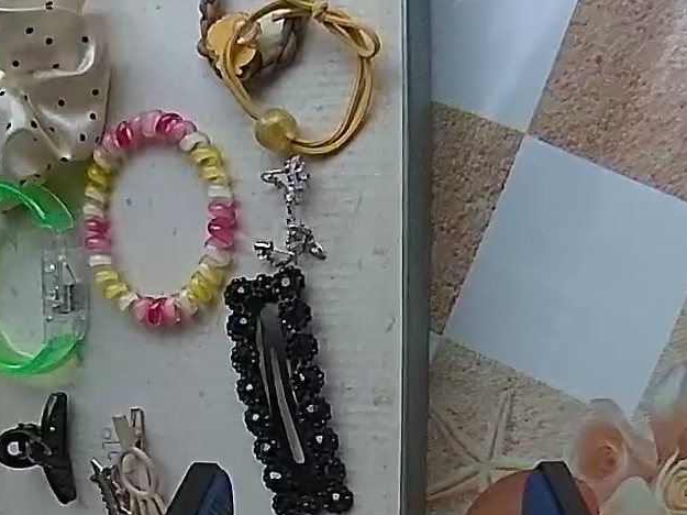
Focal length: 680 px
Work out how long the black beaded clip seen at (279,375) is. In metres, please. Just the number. 0.080
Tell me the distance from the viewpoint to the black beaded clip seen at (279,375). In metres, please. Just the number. 0.211
